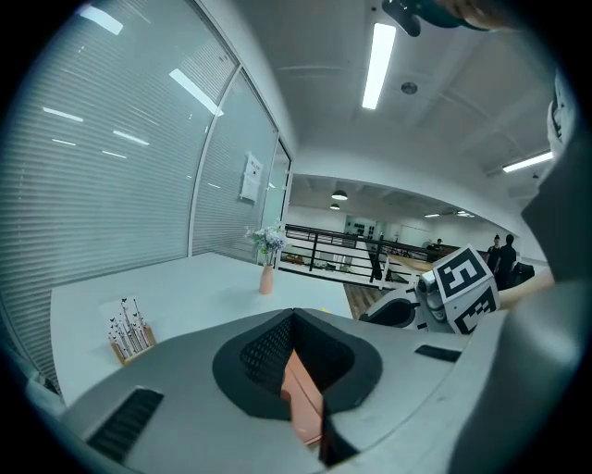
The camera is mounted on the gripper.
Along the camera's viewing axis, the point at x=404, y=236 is 388.5 cm out.
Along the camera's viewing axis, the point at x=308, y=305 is 55.7 cm out.
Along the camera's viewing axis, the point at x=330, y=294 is 67.2 cm out.
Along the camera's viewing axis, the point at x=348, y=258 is 337.7 cm out.
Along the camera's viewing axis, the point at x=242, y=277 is 71.8 cm out.
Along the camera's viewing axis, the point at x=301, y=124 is 266.9 cm out.
